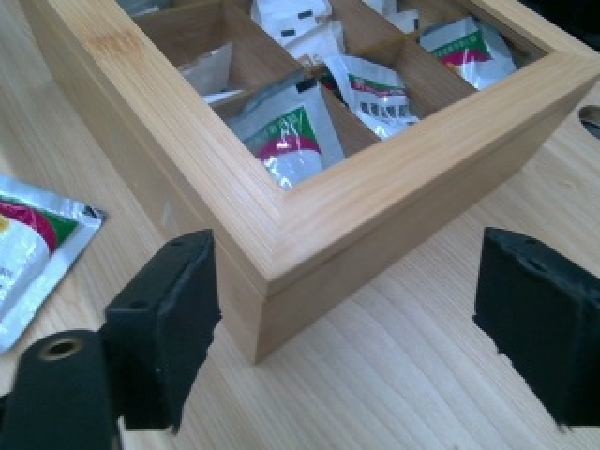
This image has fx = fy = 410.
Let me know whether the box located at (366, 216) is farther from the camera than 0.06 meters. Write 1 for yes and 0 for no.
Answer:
1
